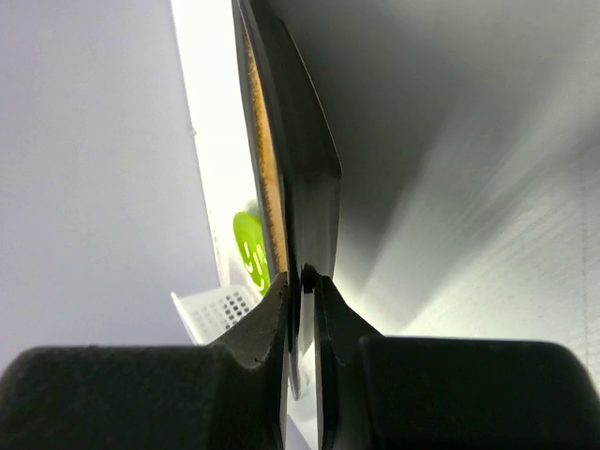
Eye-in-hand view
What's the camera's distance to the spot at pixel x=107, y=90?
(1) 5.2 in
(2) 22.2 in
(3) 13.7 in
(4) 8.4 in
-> (3) 13.7 in
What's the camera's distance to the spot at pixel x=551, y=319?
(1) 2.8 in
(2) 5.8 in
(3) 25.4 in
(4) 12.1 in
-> (2) 5.8 in
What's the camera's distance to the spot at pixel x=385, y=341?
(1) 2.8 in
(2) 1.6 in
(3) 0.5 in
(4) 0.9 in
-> (2) 1.6 in
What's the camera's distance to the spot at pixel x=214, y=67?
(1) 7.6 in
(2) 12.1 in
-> (2) 12.1 in
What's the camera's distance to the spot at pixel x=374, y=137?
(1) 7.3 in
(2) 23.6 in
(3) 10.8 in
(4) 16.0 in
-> (1) 7.3 in
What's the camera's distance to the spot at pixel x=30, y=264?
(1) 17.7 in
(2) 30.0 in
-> (1) 17.7 in
